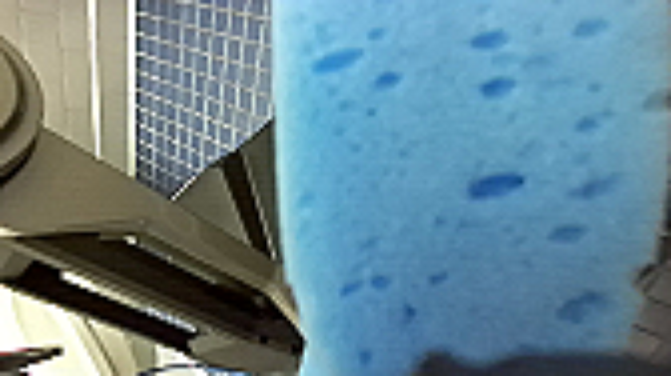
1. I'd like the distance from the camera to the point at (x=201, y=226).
0.288 m
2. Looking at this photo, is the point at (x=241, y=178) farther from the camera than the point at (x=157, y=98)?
no
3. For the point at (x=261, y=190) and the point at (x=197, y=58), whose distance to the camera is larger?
the point at (x=197, y=58)
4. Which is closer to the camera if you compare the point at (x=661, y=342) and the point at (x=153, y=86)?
the point at (x=661, y=342)
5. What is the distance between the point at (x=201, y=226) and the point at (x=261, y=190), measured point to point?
0.246 m
